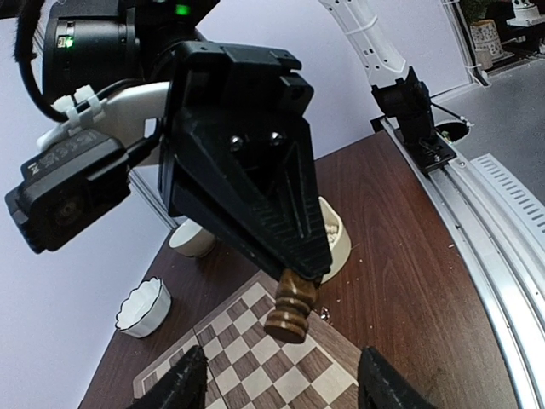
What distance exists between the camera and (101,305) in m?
0.59

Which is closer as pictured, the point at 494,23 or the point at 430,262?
the point at 430,262

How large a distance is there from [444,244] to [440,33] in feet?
1.88

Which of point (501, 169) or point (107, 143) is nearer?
point (107, 143)

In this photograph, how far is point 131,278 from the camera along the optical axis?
2.323 feet

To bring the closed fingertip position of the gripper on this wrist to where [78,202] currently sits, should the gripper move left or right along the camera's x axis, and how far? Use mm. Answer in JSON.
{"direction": "left", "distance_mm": 80}

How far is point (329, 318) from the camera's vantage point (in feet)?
1.05

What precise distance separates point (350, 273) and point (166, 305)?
35.9 cm

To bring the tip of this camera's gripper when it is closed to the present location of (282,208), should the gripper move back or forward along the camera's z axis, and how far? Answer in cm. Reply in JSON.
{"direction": "forward", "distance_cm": 4.0}

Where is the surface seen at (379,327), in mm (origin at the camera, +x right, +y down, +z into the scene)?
(104, 121, 274)

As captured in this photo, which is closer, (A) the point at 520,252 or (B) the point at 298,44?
(A) the point at 520,252

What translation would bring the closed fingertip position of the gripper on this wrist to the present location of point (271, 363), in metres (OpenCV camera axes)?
(-0.011, 0.108, 0.186)

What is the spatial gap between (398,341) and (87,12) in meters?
0.37

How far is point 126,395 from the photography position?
0.37 meters

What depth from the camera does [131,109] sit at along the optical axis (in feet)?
0.37

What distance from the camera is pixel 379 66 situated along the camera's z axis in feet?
1.27

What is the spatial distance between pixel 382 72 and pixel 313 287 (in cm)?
40.1

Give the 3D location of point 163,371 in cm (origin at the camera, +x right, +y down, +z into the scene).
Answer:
(-17.0, 22.9, 34.6)

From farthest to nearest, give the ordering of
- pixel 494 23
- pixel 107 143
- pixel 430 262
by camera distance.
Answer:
pixel 494 23, pixel 430 262, pixel 107 143

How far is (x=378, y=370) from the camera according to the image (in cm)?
7.3

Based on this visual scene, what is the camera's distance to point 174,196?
142 mm

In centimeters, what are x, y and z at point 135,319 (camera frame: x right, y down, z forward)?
(-31.0, 22.7, 53.1)

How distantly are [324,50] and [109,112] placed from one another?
2.064 feet

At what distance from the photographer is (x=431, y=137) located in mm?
456

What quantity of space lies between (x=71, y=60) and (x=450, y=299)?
14.44 inches

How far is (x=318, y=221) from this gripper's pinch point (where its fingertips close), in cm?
6.0

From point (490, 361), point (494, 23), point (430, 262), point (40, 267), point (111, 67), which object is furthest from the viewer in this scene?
point (494, 23)
